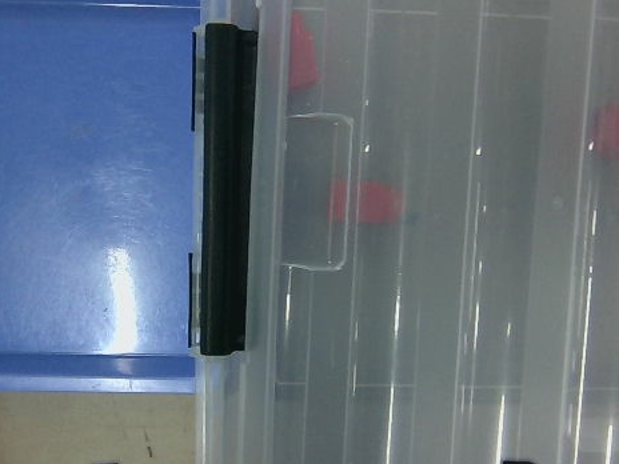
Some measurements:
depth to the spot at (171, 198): 495 mm
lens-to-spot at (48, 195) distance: 486 mm
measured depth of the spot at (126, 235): 493 mm
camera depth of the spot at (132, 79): 489 mm
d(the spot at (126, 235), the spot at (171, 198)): 48 mm
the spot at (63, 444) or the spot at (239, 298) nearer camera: the spot at (239, 298)
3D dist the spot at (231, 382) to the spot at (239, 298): 49 mm
